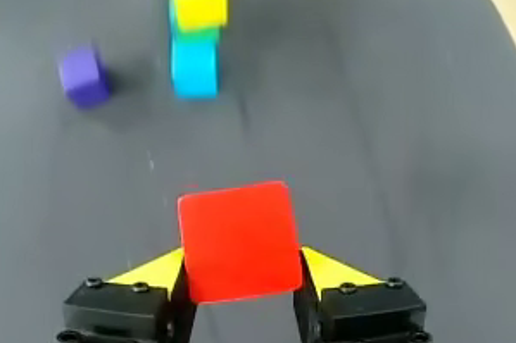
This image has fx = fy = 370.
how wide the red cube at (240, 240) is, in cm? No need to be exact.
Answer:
Approx. 3 centimeters
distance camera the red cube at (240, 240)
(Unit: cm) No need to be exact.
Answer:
Approx. 10 centimeters
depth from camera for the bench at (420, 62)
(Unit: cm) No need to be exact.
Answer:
Approx. 29 centimeters
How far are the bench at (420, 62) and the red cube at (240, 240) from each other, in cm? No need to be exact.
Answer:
Approx. 26 centimeters
